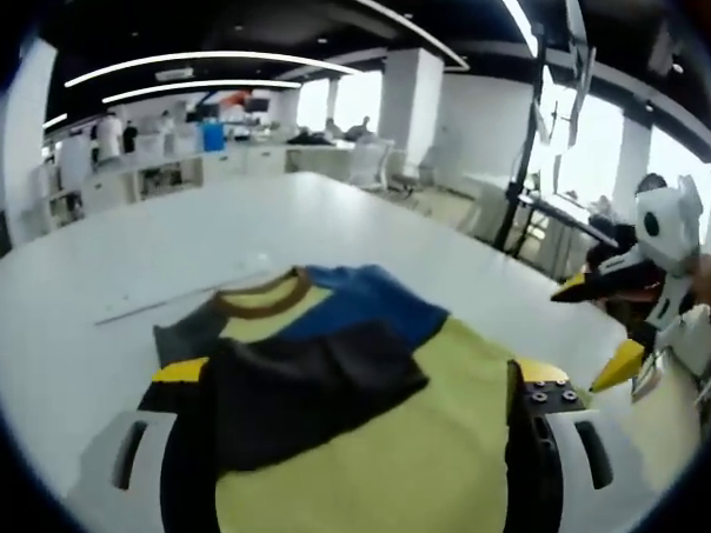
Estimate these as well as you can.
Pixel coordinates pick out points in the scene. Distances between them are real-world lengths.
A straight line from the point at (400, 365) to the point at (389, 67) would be 15.6ft long.
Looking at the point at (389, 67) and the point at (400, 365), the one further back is the point at (389, 67).
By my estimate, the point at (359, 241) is 1.5ft from the camera.
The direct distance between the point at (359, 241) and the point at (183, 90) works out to 23.2ft.
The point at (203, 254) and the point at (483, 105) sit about 15.5ft from each other.
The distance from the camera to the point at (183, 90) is 12.9ft.
